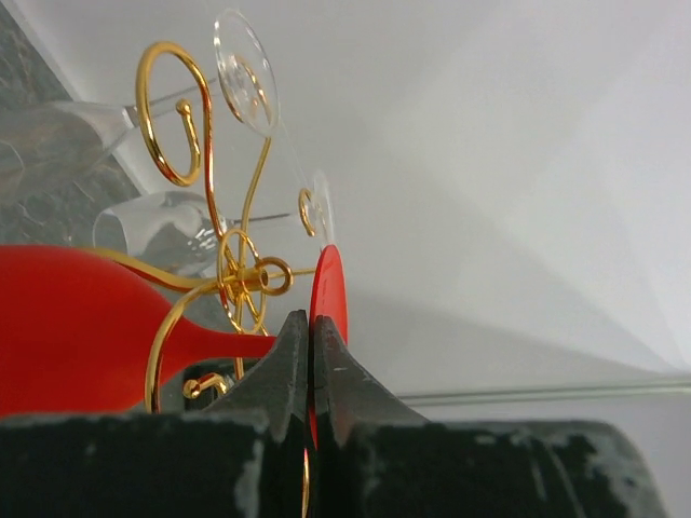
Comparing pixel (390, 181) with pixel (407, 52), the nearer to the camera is pixel (407, 52).
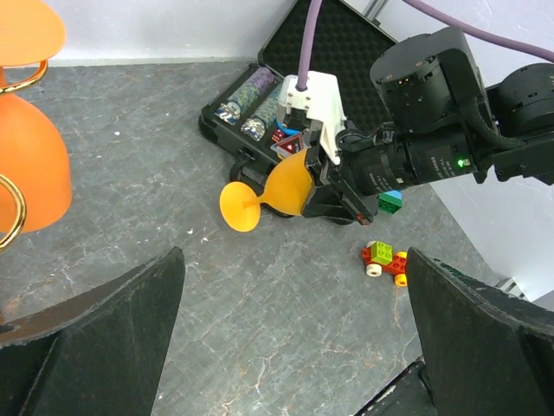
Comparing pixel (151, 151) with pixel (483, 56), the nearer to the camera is pixel (151, 151).
